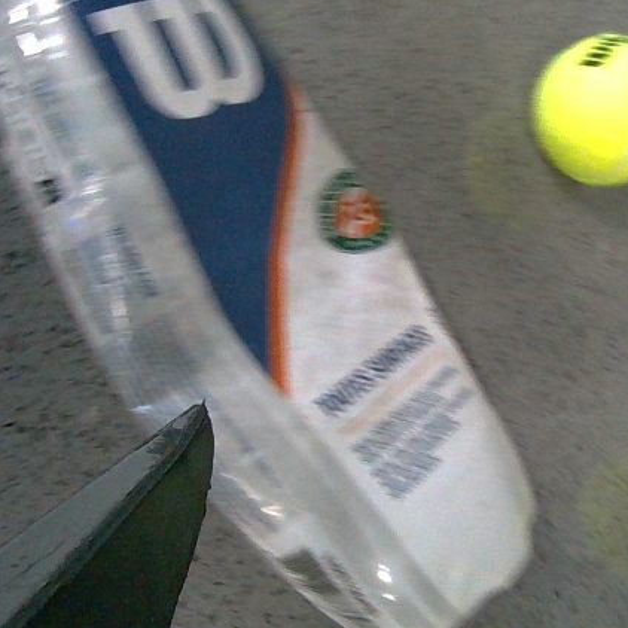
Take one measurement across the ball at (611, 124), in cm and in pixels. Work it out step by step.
Actual span ≈ 6.8 cm
Endpoints: (611, 34), (611, 185)
Span in pixels = 185 - 34 = 151 px
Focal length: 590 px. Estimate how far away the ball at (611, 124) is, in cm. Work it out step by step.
Depth = focal length × actual span / span in pixels = 590 × 6.8 / 151 = 26.6 cm
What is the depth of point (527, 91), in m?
0.324
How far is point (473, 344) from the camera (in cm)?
26.9
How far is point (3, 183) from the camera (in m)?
0.198
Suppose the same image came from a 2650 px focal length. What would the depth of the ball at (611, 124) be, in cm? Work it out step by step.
Depth = focal length × actual span / span in pixels = 2650 × 6.8 / 151 = 119.3 cm
